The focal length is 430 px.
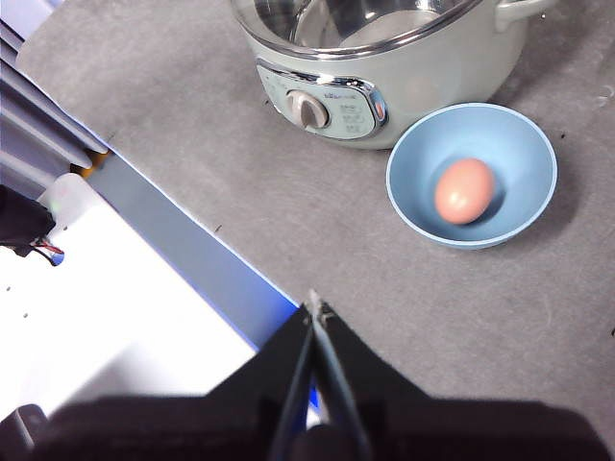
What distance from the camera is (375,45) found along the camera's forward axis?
296 millimetres

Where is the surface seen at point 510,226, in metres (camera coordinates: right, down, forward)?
(0.151, -0.002, 0.335)

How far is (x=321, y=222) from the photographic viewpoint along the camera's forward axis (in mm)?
414

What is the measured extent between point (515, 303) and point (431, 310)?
62 mm

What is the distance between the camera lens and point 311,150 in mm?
449

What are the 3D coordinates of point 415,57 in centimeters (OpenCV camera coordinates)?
(7.0, -11.9, 30.1)

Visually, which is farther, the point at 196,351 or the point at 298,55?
the point at 196,351

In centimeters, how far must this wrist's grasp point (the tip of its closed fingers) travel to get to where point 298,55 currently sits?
23.9

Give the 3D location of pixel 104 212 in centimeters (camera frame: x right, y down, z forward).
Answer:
(-24.6, -1.9, 50.8)

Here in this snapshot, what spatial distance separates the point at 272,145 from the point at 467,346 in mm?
277

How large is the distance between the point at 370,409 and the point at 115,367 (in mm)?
423

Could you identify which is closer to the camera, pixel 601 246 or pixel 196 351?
pixel 601 246

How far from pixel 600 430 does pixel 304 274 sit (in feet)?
0.809

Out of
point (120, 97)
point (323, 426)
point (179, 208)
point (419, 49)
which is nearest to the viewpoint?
point (323, 426)

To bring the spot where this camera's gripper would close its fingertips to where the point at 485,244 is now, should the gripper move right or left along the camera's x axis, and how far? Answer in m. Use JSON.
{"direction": "right", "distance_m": 0.126}

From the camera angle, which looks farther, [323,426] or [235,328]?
[235,328]

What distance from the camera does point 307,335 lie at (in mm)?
107

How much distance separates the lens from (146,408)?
56mm

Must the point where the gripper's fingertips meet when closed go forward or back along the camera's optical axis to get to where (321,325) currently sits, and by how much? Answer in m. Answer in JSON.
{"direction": "back", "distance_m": 0.022}

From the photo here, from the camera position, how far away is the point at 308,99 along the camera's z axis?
338 mm

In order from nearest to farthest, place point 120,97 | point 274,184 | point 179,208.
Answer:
point 274,184, point 179,208, point 120,97

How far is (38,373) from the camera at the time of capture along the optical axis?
0.447 meters

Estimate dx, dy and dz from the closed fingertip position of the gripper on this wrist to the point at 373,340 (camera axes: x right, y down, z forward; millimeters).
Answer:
(48, 66, 223)

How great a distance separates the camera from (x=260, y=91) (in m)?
0.502

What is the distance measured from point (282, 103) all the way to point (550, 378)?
0.968ft

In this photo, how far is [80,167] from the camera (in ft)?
5.371

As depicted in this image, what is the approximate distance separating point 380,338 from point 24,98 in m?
1.508
